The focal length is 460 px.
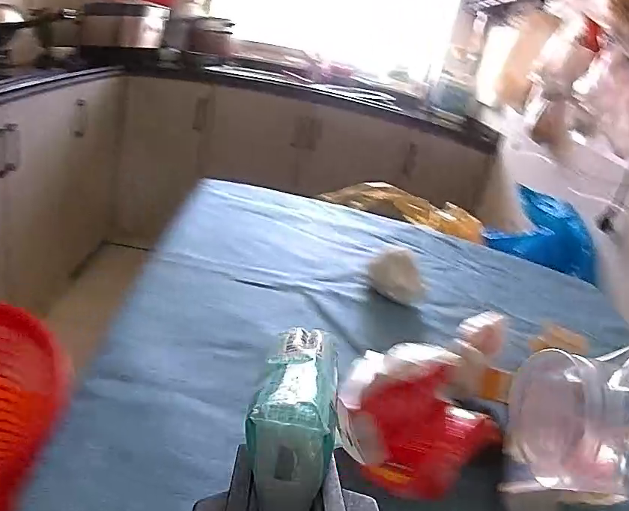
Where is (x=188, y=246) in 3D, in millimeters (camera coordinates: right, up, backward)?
(-128, 11, -458)

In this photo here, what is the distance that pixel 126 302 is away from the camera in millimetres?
348

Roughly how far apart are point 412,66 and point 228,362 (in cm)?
211.1

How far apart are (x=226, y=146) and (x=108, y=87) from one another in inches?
19.89

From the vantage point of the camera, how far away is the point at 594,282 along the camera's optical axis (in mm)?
925

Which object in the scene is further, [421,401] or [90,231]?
[90,231]

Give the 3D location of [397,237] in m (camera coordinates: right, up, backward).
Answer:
(0.117, 0.028, -0.643)

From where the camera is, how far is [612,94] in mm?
823

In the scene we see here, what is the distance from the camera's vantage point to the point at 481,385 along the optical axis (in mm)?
305

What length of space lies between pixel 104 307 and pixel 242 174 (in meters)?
0.71

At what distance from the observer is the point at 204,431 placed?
25.3 centimetres

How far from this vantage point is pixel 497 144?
5.451ft

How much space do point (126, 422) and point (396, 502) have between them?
0.17 metres

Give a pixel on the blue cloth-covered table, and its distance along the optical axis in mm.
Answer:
(214,260), 449 mm

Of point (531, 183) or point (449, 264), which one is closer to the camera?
point (449, 264)

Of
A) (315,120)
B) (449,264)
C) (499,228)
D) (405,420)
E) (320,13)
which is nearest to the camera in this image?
(405,420)

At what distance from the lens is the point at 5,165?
963mm

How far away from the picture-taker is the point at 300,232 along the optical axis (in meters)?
0.56
